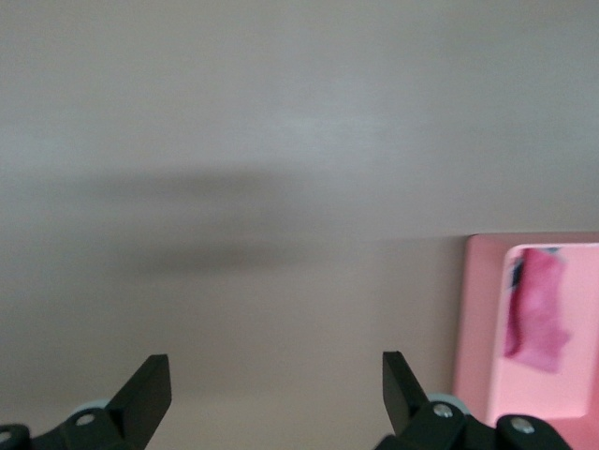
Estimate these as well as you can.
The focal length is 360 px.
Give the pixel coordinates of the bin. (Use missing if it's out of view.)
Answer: (x=477, y=327)
